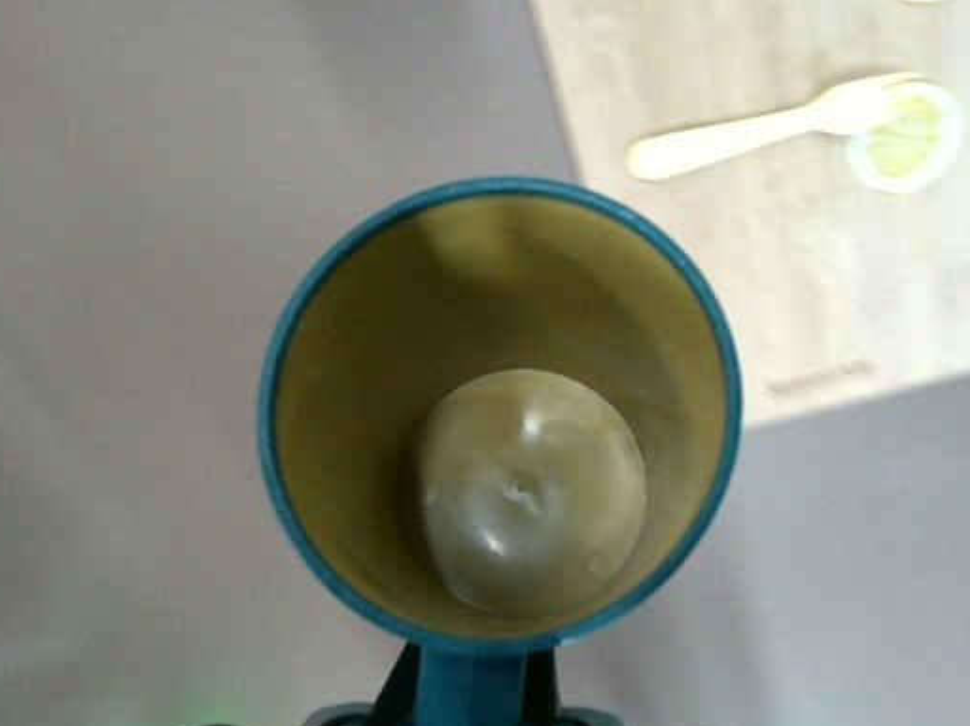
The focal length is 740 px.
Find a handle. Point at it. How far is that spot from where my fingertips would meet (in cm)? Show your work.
Where the fingertips would meet: pixel (478, 704), depth ≈ 16.4 cm
Handle: pixel (662, 155), depth ≈ 42.5 cm
Ahead = object depth - fingertip depth = 42.5 - 16.4 = 26.1 cm
Right of the fingertips ≈ 9.1 cm
Down from the fingertips ≈ -22.0 cm
Total distance = sqrt(ahead^2 + right^2 + down^2) = sqrt(26.1^2 + 9.1^2 + (-22.0)^2) = 35.3 cm
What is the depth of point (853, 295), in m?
0.471
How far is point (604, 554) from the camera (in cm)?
17.8
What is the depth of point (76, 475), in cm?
56.9
